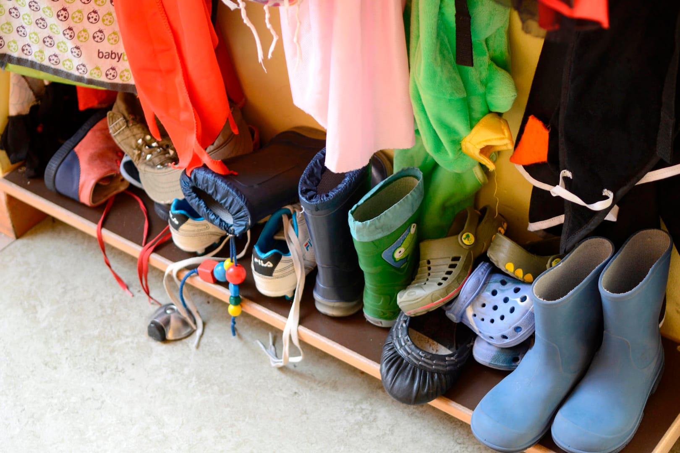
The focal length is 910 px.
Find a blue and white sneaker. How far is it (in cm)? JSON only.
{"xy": [280, 254], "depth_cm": 111.9}
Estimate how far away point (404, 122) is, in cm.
95.4
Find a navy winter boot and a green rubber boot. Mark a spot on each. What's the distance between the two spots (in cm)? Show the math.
Navy winter boot: pixel (333, 233), depth ≈ 104.0 cm
Green rubber boot: pixel (387, 241), depth ≈ 100.5 cm
Difference in the image plane ≈ 6.0 cm
Depth difference = 104.0 - 100.5 = 3.5 cm
Distance = √(difference in the image plane² + depth difference²) = √(6.0² + 3.5²) = 6.9 cm
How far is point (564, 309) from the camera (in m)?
0.907
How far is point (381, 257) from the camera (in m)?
1.018
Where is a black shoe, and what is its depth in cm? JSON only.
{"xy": [424, 356], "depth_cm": 101.2}
